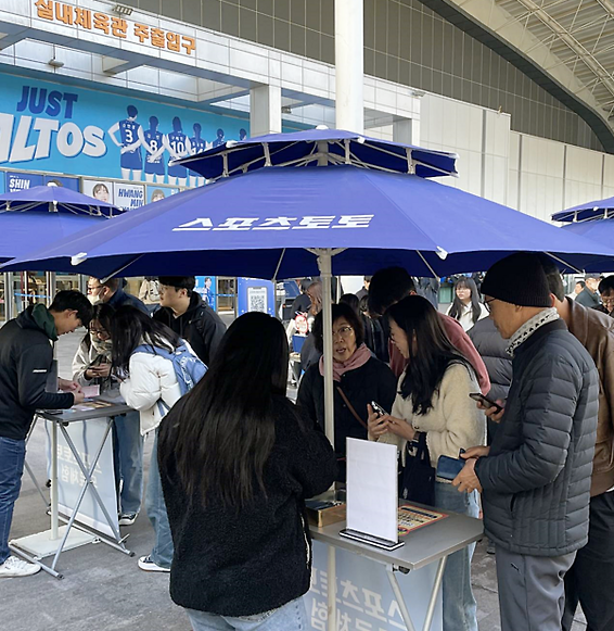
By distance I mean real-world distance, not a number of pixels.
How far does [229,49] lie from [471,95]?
1448cm

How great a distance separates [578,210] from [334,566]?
396cm

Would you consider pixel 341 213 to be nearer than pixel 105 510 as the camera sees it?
Yes

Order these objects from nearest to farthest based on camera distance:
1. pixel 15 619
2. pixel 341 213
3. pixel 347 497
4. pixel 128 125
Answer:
pixel 341 213
pixel 347 497
pixel 15 619
pixel 128 125

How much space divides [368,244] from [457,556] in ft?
5.55

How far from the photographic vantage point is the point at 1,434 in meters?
4.46

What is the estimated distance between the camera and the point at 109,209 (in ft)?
19.2

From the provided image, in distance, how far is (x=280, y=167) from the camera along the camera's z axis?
250 centimetres

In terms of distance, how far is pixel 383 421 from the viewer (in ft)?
9.68

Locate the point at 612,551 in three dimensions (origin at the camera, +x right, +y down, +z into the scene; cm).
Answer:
(120, 92, 267)

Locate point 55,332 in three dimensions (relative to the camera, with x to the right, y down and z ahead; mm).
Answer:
(-1624, 113, 4529)

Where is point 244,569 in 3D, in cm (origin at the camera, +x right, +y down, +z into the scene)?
(-19, 79, 214)

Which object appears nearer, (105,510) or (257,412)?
(257,412)

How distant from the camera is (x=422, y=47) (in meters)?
25.2

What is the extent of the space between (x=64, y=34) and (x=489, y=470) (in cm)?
1422

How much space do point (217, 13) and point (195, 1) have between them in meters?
0.66

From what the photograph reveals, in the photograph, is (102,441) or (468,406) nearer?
(468,406)

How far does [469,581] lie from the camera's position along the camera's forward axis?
296 centimetres

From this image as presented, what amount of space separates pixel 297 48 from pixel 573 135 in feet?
69.9

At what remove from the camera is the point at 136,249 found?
6.27ft

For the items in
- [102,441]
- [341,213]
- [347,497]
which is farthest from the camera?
[102,441]

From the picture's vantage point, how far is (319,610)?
10.2 feet

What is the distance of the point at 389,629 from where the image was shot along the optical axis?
9.16ft
